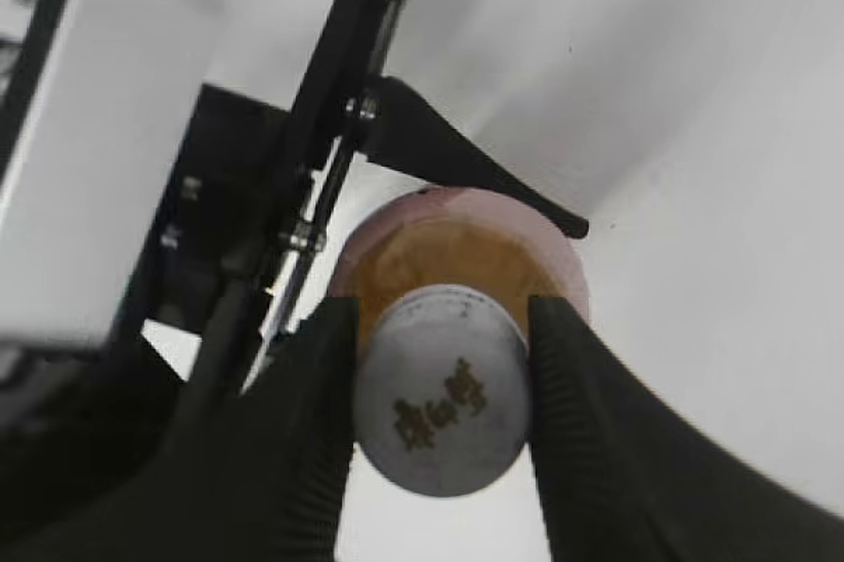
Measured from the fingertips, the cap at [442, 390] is 0.021 metres away.
